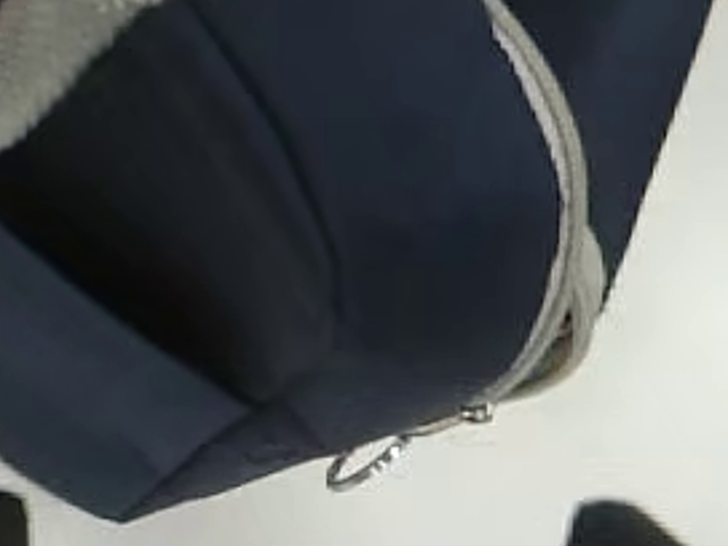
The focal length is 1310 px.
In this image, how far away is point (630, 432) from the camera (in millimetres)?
420

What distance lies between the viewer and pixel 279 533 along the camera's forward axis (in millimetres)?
373

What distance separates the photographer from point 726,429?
432mm

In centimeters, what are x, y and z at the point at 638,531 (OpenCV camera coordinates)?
(2.2, 2.1, 11.0)

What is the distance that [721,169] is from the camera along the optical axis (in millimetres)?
461

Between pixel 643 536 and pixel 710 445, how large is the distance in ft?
1.093

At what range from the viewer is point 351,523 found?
381 mm

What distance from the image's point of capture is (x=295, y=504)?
377mm

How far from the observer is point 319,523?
378 mm

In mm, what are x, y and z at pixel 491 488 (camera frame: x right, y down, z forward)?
(38, 65, 399)

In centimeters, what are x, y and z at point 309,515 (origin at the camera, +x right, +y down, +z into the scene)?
(-1.6, 7.0, 37.7)

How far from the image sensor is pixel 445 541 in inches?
15.34

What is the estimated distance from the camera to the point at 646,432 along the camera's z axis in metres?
0.422
